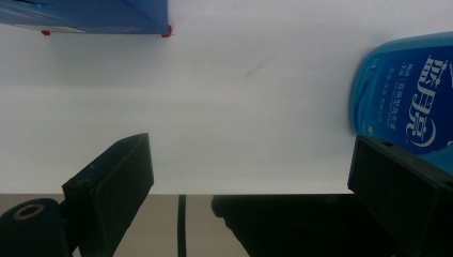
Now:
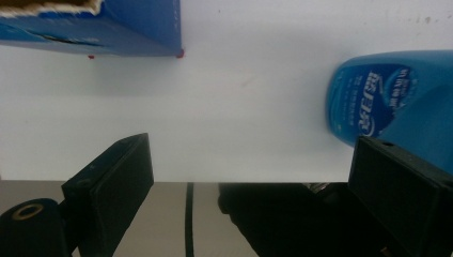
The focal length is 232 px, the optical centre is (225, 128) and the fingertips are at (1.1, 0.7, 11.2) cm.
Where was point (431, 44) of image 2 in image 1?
out of view
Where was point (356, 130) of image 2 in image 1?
[400, 135]
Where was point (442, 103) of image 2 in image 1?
out of view
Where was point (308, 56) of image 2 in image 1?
[332, 37]
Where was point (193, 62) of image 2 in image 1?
[184, 43]
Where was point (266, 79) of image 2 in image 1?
[278, 67]
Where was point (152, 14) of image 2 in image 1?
out of view
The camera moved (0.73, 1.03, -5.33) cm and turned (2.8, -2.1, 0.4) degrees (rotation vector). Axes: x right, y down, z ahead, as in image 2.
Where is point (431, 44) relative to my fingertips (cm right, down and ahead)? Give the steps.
Same point in image 1: out of view, so can't triangulate
Estimated depth ~ 24.0 cm
Right of the camera ~ 21.5 cm
Down from the camera ~ -8.7 cm
From the fingertips = (right, down, depth) - fingertips = (21.5, -8.7, 24.0) - (1.1, 0.7, 11.2) = (20.4, -9.4, 12.8) cm
If I closed now, would that point be between the fingertips? no
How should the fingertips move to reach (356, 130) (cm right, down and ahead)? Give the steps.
Same point in image 1: (400, 135)
Lens distortion: small
Without the rotation = (400, 135) rotated by (-2.8, 2.1, -0.4) degrees = (414, 145)
Parallax in x = 414 - 356 = 58 px
Pixels from centre = 414 - 225 = 189 px
Depth = (focal length * move right - pixels from centre * move ahead) / parallax = (232 * 0.73 - 189 * (-5.33)) / 58 = (169.36 - (-1007.37)) / 58 = 1176.73 / 58 = 20.3 cm
Right of the camera = (x - centre x) * depth / focal length = (356 - 225) * 20.3 / 232 = 11.5 cm
Down from the camera = (y - centre y) * depth / focal length = (130 - 128) * 20.3 / 232 = 0.2 cm
From the fingertips = (right, down, depth) - fingertips = (11.5, 0.2, 20.3) - (1.1, 0.7, 11.2) = (10.4, -0.5, 9.1) cm
If I closed now, would that point be between the fingertips? no
